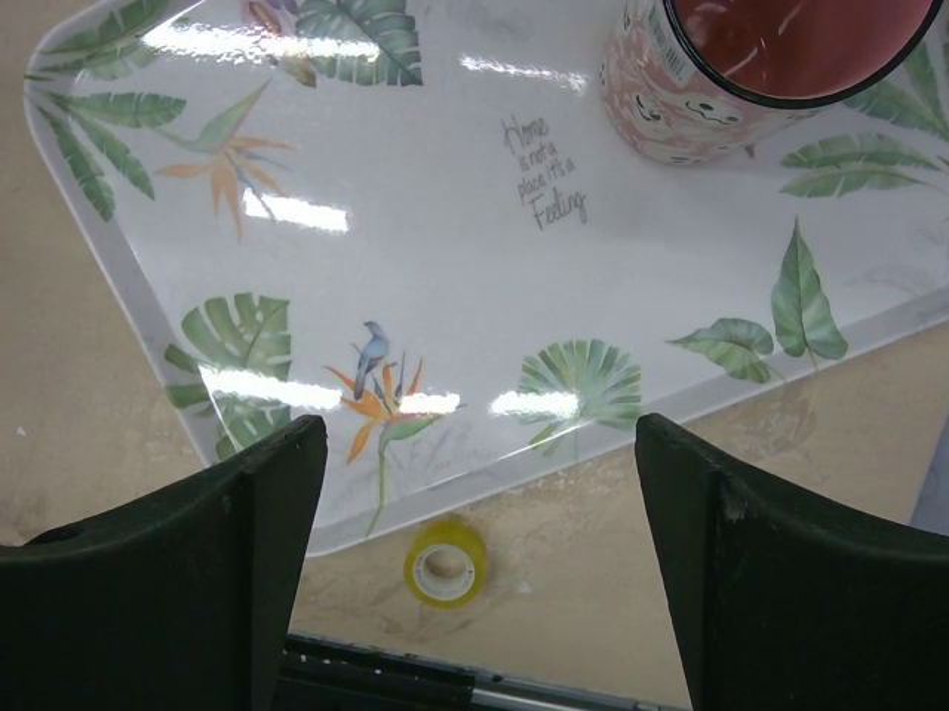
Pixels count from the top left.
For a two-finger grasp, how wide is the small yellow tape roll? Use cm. 4.7
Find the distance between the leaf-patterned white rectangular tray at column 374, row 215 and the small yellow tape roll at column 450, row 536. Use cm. 18.3
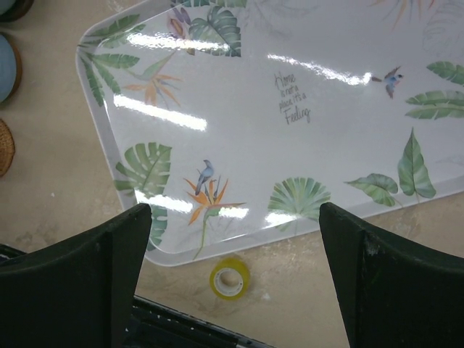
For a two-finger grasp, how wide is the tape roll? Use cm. 4.8
